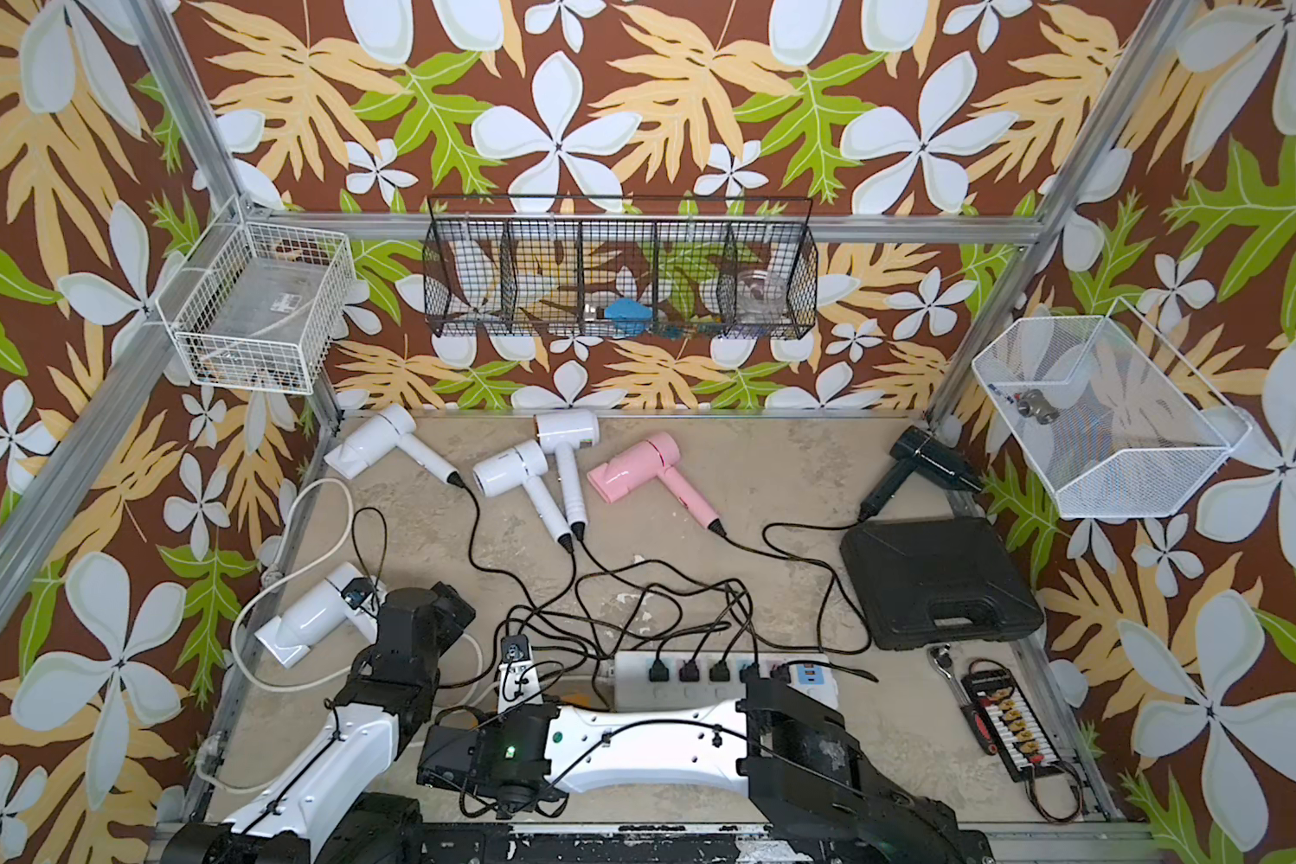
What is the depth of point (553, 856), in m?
0.77
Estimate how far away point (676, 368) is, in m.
1.20
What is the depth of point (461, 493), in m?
1.11
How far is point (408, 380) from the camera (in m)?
1.22
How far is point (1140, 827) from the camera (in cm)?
79.7
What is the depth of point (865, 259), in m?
1.01
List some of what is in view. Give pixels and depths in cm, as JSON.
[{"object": "black dryer power cable", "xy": [857, 521], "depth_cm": 107.2}, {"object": "metal clip in basket", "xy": [1036, 404], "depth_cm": 87.0}, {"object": "black wire basket", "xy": [682, 268], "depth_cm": 99.9}, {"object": "black hair dryer", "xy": [914, 447], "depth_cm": 111.2}, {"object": "blue object in basket", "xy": [631, 317], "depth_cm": 95.7}, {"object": "pink hair dryer", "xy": [653, 457], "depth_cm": 109.3}]
